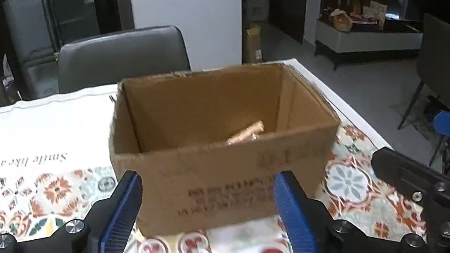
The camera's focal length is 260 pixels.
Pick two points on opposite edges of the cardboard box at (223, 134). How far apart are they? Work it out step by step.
Real size ≈ 20.1 cm
Edge pixels: (216, 70), (234, 222)
Apparent size = √((234 − 216)² + (222 − 70)²) = 153 px
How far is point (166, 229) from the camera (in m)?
0.30
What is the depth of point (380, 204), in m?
0.32
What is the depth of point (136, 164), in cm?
22.4
